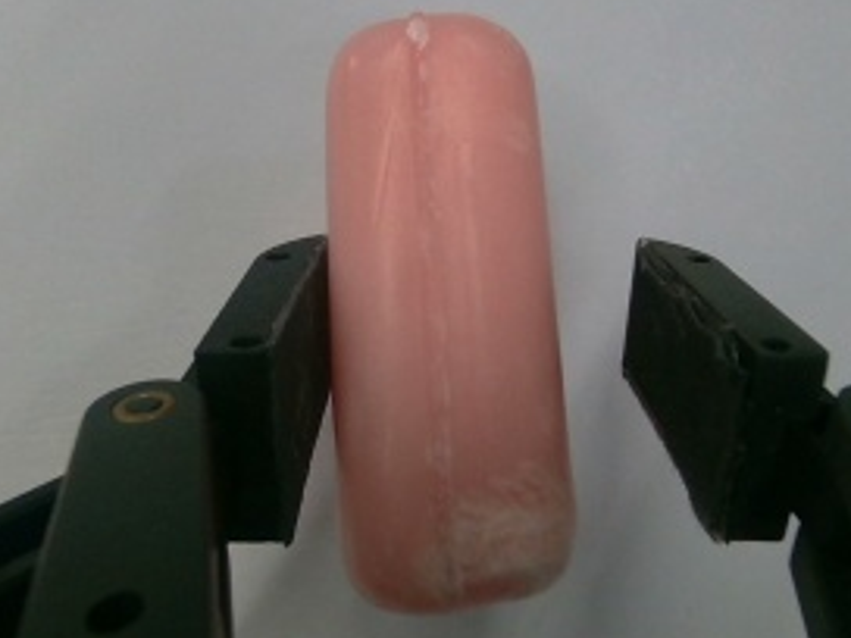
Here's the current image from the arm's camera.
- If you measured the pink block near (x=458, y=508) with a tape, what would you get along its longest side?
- Best guess, 7.7 centimetres.
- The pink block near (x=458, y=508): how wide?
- I'd estimate 2.6 centimetres.
